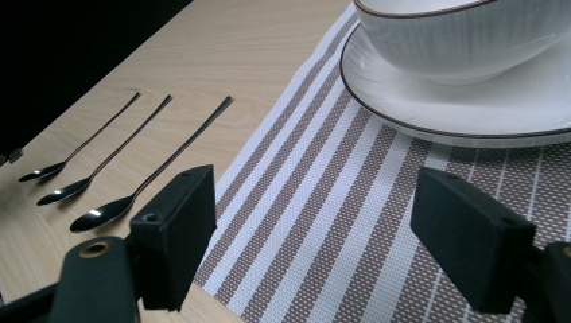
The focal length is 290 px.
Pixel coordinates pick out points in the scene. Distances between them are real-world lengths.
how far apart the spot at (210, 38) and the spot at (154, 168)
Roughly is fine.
Roughly 0.27 m
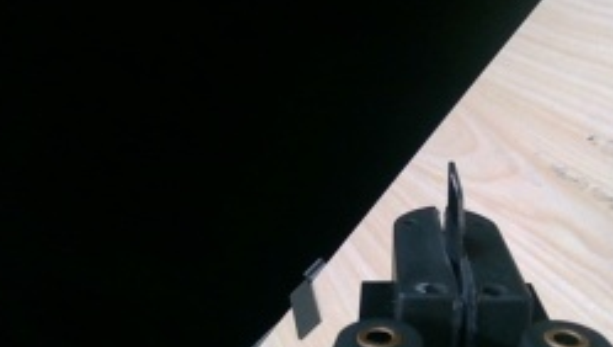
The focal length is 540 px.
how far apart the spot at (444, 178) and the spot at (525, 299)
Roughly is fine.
Roughly 0.27 m
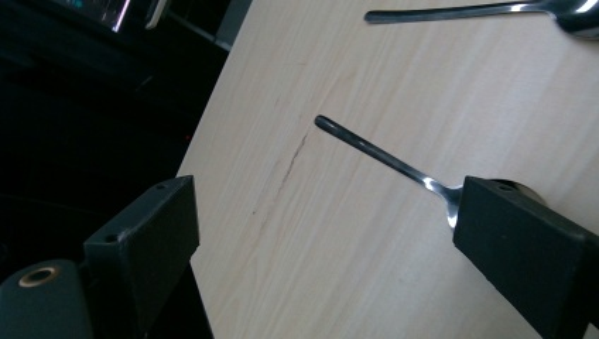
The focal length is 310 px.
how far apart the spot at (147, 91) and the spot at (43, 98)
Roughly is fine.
Roughly 0.45 m
